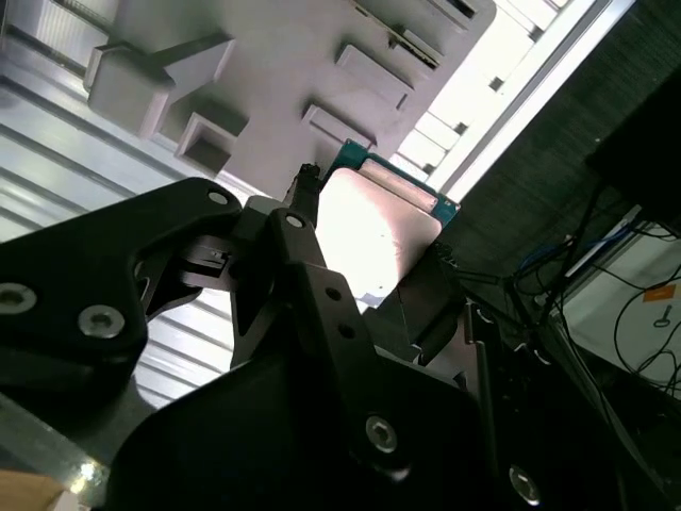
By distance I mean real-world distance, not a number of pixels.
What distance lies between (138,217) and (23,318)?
0.109 feet

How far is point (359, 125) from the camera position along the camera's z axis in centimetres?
32.1

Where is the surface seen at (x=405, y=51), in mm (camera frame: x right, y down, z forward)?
(44, -131, 272)

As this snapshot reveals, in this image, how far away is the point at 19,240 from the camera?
6.9cm

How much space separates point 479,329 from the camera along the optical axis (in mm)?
108

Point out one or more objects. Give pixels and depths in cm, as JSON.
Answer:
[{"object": "cpu", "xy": [366, 217], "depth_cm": 13.9}]

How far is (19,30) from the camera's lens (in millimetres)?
299

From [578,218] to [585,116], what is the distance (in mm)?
312

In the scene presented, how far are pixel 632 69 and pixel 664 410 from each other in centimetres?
125.0

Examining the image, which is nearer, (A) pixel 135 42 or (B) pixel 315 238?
(B) pixel 315 238

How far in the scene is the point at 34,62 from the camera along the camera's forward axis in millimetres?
310

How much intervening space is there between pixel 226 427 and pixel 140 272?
3.8 cm

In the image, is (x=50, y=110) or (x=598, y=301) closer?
(x=50, y=110)

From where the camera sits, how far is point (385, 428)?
6.3 centimetres

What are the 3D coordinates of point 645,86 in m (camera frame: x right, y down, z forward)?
(0.773, -0.420, 1.052)

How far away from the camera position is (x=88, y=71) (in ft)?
0.884

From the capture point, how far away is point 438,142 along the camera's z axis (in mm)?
334

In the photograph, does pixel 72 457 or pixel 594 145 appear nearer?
pixel 72 457
